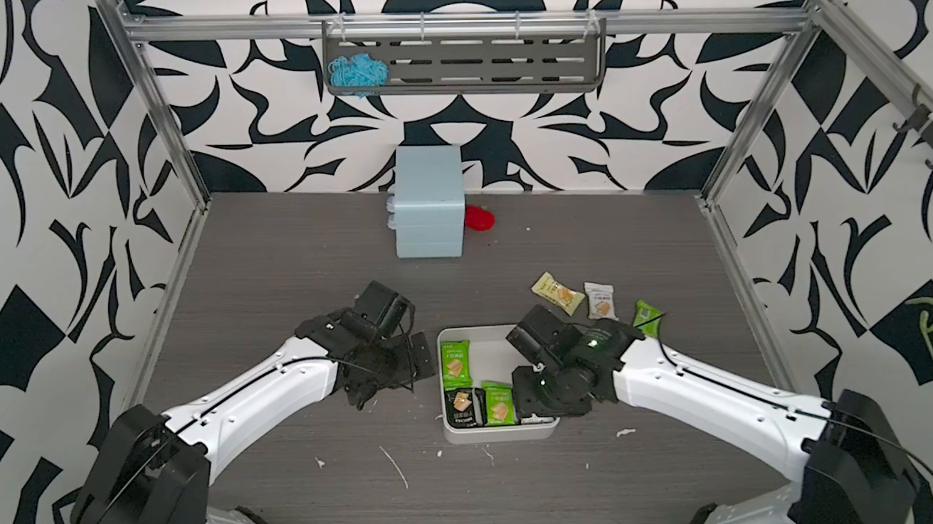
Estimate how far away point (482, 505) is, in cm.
81.8
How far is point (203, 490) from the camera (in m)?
0.433
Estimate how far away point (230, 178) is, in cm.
123.1
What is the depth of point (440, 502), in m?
0.825
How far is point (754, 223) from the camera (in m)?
1.123
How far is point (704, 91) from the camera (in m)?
1.069
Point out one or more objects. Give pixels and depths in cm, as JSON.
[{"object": "red small object", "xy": [477, 219], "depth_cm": 117.5}, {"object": "blue crumpled cloth", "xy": [360, 74], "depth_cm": 92.5}]
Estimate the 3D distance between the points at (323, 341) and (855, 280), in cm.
84.0
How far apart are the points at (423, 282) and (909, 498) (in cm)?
75.6
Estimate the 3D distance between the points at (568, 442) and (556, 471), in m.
0.052
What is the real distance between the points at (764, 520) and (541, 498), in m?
0.345
